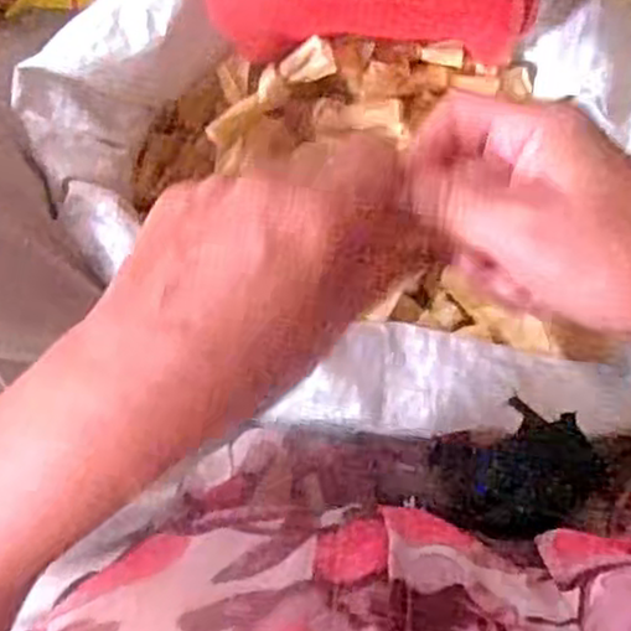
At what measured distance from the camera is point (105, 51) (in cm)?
45.4

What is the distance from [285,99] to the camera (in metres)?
0.490

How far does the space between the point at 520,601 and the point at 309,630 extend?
0.061 metres

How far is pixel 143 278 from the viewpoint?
286 mm

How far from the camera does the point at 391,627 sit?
241mm

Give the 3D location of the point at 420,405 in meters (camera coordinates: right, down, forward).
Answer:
(0.051, 0.042, 0.431)

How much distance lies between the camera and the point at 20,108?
1.502ft

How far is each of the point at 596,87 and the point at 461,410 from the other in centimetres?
17.1

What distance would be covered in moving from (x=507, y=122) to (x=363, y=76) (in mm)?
194

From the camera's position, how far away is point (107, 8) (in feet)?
1.500

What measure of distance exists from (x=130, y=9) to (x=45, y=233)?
0.416 feet

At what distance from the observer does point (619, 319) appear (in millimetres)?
283

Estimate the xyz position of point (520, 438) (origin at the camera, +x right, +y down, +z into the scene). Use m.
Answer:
(0.080, 0.047, 0.353)

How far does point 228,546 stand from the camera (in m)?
0.276

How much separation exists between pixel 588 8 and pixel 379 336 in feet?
0.637

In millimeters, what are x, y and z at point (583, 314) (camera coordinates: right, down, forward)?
(87, -1, 287)

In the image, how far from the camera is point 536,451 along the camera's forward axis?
35.2 cm
